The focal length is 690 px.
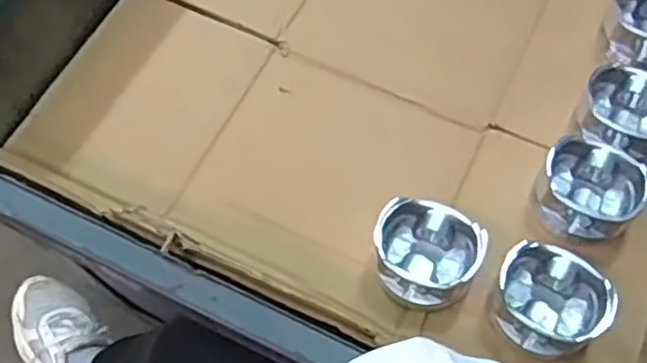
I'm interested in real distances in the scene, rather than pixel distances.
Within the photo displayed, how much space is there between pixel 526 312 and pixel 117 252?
10.72 inches

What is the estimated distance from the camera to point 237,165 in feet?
1.872

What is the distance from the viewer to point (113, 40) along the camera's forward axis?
0.628 metres

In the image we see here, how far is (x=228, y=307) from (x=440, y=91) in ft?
0.943

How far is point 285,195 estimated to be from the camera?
555 mm

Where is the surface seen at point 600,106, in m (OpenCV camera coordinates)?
(0.229, -0.062, 0.569)

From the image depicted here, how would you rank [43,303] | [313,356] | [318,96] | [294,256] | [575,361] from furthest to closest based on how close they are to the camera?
[43,303], [318,96], [294,256], [575,361], [313,356]

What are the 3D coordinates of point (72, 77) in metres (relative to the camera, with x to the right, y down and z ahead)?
(-0.224, -0.093, 0.614)

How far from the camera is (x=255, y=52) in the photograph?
2.024 feet

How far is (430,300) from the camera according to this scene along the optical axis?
488 millimetres

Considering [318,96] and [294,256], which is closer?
[294,256]

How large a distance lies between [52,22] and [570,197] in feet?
1.461

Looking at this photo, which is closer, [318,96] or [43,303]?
[318,96]

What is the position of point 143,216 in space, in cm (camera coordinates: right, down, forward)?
(-11.5, 2.3, 43.8)

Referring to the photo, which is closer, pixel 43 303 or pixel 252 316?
pixel 252 316

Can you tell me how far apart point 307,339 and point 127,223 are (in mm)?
142

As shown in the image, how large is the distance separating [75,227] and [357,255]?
0.683ft

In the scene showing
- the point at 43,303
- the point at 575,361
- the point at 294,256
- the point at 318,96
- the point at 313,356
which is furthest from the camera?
the point at 43,303

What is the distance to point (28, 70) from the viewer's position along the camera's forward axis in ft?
1.909

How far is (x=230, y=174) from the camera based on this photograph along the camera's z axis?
568mm

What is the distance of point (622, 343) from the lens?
0.483 meters

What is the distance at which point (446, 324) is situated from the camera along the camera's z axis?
0.502 meters

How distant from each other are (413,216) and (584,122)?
0.161m
